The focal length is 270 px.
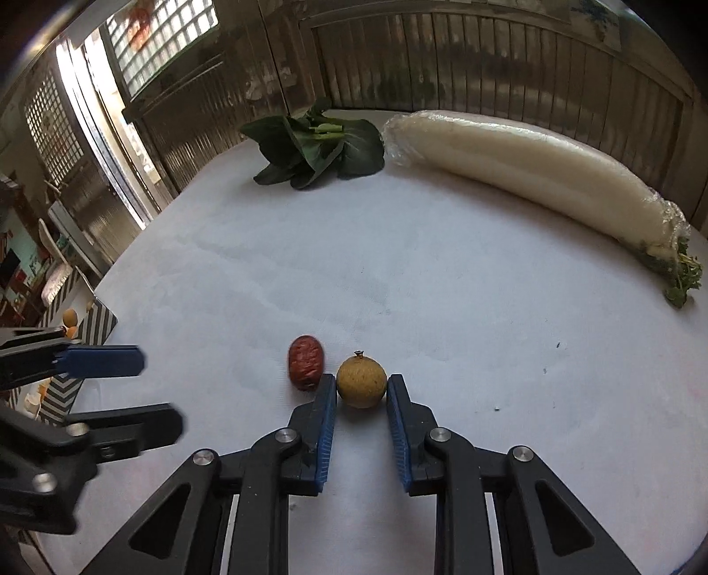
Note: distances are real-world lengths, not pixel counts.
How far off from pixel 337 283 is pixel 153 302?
0.180 m

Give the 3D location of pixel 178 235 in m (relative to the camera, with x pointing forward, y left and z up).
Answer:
(0.263, 0.210, 0.093)

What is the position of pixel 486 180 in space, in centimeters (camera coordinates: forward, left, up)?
(20.1, -11.5, 11.9)

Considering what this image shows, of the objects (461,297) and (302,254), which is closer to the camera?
(461,297)

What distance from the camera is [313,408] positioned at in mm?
95

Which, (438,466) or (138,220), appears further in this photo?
(138,220)

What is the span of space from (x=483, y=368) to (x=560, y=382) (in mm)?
46

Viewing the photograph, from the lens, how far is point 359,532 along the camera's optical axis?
0.093 m

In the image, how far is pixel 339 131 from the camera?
26.1 centimetres

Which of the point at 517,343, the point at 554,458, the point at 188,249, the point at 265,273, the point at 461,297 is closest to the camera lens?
the point at 554,458

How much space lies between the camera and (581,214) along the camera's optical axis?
0.515ft

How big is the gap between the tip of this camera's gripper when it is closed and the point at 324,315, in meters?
0.052

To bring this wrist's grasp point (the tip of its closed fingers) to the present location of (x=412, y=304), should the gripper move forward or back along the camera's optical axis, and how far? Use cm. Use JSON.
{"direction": "forward", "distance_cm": 2.5}

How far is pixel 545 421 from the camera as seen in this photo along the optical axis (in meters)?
0.103

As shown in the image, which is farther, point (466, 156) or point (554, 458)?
point (466, 156)

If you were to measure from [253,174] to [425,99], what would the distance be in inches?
11.43

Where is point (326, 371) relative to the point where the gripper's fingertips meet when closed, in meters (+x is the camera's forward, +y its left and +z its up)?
(0.011, 0.017, 0.006)

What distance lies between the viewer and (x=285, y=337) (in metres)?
0.157

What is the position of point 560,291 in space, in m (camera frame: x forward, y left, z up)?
(0.140, -0.132, 0.015)

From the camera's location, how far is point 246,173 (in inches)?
12.50

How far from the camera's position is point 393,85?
1.064 ft

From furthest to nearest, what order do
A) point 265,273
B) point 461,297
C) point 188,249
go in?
1. point 188,249
2. point 265,273
3. point 461,297

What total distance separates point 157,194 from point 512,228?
2.104 metres

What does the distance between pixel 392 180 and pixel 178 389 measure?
0.247 meters

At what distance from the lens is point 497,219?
0.183 meters

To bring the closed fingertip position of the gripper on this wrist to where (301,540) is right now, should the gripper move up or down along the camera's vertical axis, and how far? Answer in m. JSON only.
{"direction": "down", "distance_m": 0.068}

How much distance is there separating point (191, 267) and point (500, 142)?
288mm
